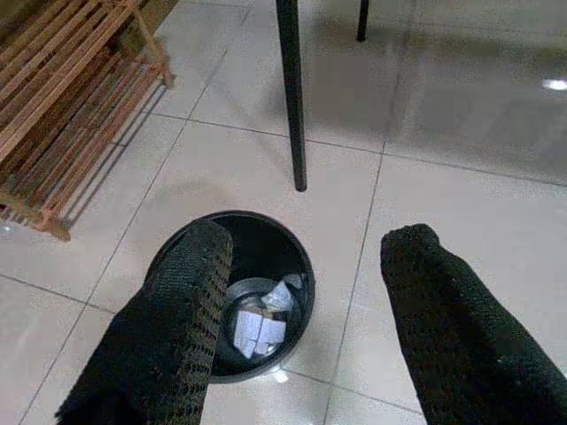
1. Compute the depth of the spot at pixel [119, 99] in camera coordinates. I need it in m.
1.070 m
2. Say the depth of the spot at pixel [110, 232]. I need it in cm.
88.2 cm
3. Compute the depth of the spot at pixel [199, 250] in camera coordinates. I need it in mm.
84 mm
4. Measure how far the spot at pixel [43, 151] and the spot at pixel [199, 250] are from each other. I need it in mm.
1102 mm
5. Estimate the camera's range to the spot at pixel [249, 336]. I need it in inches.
28.6 in
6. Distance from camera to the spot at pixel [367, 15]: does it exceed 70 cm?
Yes
